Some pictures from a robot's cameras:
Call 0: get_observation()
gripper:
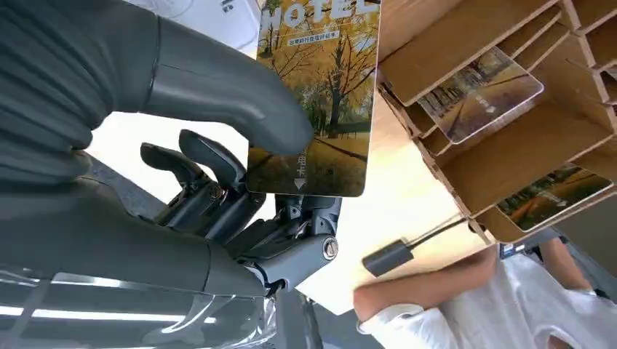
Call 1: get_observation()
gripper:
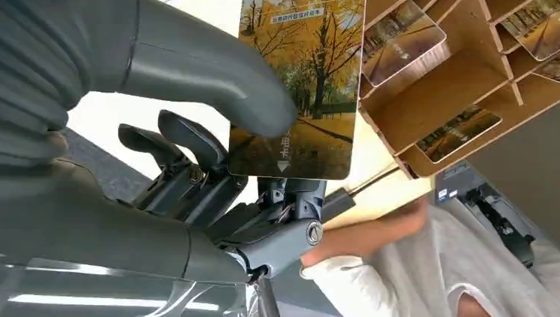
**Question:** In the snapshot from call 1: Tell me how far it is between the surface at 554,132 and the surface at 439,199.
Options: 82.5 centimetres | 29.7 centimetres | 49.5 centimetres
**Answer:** 29.7 centimetres

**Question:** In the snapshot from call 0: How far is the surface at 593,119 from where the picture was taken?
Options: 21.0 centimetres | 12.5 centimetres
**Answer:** 21.0 centimetres

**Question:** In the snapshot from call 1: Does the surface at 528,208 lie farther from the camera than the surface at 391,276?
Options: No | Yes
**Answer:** No

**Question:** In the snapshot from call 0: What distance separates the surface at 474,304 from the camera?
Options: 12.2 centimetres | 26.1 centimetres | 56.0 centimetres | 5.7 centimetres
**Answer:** 56.0 centimetres

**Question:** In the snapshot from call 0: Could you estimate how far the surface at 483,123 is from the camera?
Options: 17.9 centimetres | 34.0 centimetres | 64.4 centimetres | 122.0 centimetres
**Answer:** 17.9 centimetres

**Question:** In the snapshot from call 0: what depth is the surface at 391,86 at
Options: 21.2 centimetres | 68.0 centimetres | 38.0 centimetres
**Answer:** 21.2 centimetres

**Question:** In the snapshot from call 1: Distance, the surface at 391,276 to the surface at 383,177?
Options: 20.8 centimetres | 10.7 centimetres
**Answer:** 20.8 centimetres

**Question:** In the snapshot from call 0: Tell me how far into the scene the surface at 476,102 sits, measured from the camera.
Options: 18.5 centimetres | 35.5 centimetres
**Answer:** 18.5 centimetres

